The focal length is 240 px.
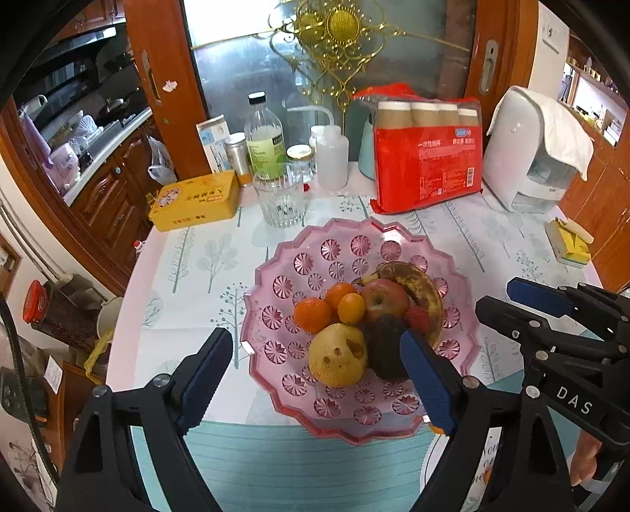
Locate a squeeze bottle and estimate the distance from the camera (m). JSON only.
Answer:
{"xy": [333, 162], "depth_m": 0.423}

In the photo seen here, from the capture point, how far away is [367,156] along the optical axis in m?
0.450

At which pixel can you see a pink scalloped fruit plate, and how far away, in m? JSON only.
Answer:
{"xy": [315, 252], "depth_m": 0.329}

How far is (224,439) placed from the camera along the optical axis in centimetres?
23.2

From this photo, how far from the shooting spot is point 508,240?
38.4 cm

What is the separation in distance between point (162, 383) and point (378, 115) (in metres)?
0.408

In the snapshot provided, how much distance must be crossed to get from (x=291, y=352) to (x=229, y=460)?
16.9cm

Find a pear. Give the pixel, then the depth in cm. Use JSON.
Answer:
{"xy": [337, 360], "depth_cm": 22.1}

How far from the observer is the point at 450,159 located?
14.31 inches

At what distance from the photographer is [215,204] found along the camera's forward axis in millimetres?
408

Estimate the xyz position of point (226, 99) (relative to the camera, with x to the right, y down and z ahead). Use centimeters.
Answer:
(-18.7, -36.1, 40.7)

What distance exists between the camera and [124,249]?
1.061m

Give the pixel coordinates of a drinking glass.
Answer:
(280, 203)

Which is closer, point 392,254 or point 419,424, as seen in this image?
point 419,424

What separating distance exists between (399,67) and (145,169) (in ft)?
5.147

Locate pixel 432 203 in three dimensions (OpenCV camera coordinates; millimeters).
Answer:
(229, -123, 413)

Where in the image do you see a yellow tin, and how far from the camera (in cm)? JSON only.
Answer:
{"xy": [195, 201], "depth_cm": 40.8}

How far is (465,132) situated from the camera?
1.125ft

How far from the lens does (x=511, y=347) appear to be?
0.269m

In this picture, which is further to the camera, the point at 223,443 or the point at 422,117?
the point at 422,117

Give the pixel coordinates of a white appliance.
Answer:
(528,158)

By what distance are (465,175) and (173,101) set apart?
2.083ft

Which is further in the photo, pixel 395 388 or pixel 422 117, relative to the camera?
pixel 422 117
